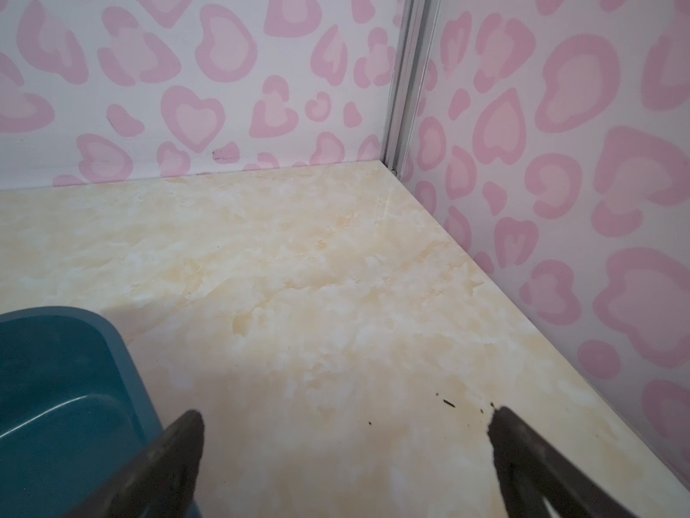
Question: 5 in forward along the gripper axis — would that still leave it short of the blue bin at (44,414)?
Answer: nope

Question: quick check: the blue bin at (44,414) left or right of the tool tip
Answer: From what I can see, left.

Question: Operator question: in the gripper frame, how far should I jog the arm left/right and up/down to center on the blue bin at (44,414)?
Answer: It's 6.9 in left and 2.5 in down.

